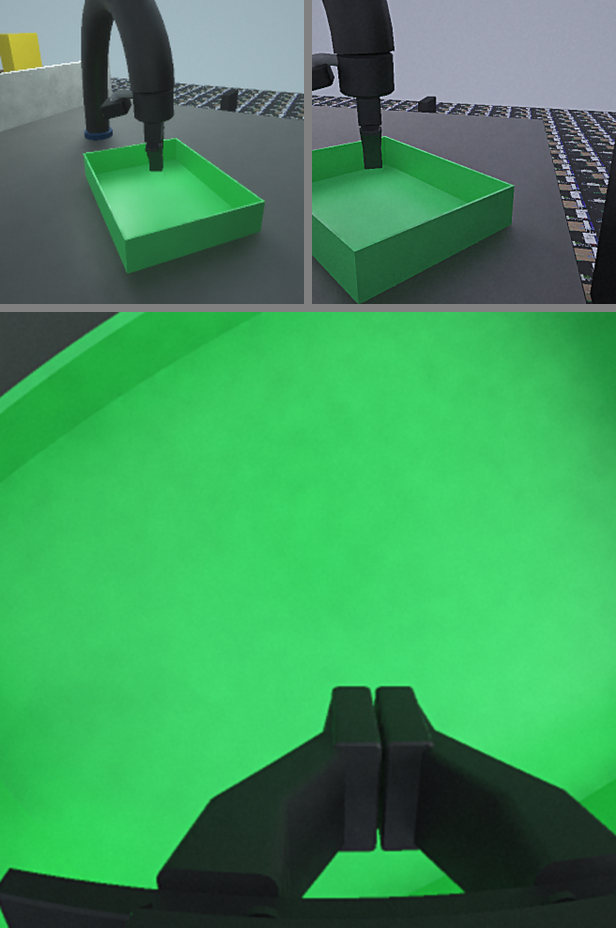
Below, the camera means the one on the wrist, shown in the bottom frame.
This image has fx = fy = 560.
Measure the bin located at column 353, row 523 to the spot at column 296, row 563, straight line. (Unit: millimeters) 23 mm
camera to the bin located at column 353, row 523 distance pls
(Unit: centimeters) Its depth is about 18.0 cm.
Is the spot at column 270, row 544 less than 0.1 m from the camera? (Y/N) N.
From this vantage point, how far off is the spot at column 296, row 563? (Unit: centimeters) The spot at column 296, row 563 sits about 18.3 cm away.
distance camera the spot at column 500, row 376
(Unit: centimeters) About 16.7 cm from the camera.
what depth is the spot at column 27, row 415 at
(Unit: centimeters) That's 12.6 cm.
